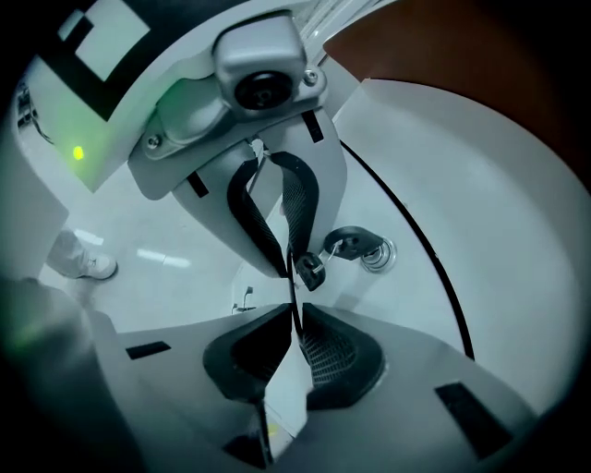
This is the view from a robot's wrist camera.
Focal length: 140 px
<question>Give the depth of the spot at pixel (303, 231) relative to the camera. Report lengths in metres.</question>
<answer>0.111 meters</answer>
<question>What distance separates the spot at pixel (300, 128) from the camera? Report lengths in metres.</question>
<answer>0.070 meters</answer>
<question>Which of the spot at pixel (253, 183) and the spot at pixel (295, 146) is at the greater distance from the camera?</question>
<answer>the spot at pixel (253, 183)</answer>
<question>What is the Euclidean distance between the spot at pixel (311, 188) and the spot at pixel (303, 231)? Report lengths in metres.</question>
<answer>0.034 meters</answer>
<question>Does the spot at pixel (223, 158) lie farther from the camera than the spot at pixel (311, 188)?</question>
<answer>nope</answer>
